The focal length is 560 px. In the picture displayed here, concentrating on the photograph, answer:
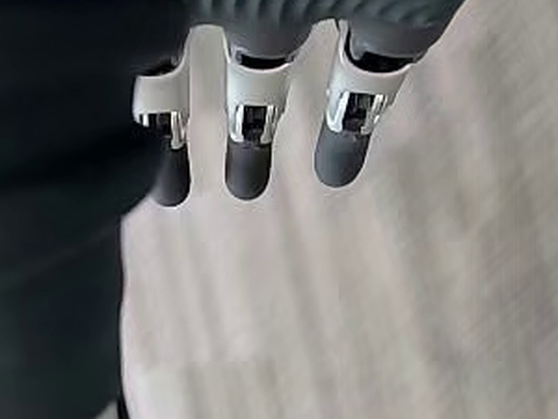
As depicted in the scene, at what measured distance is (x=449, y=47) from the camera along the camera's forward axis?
0.631 metres

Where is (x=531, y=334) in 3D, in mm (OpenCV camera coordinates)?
(261, 132, 626)

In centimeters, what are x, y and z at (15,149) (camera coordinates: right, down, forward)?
(-2.5, -0.6, 5.0)

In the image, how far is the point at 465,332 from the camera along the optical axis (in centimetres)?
65.5

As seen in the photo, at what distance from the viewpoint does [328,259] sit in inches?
28.44

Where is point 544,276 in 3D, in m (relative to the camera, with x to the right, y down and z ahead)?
(0.268, 0.070, 0.616)

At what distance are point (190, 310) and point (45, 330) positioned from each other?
78.8cm

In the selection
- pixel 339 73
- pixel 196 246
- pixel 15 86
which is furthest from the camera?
pixel 196 246

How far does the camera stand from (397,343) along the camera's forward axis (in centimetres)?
69.3

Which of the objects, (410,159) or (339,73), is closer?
(339,73)

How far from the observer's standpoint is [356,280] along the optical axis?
707 millimetres

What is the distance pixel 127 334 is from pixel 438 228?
20.02 inches

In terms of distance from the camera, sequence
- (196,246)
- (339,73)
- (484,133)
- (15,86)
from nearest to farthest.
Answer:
(15,86) → (339,73) → (484,133) → (196,246)

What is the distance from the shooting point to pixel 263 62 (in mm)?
147

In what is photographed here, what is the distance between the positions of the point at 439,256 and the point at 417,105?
17.0cm

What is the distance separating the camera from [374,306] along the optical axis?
0.701 m

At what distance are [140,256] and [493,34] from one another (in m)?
0.552

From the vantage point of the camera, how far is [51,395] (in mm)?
59

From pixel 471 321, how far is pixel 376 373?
0.438 feet

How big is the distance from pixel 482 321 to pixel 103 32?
652 millimetres

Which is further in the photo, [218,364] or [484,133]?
[218,364]

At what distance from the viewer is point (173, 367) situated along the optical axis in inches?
33.37

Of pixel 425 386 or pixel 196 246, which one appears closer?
pixel 425 386
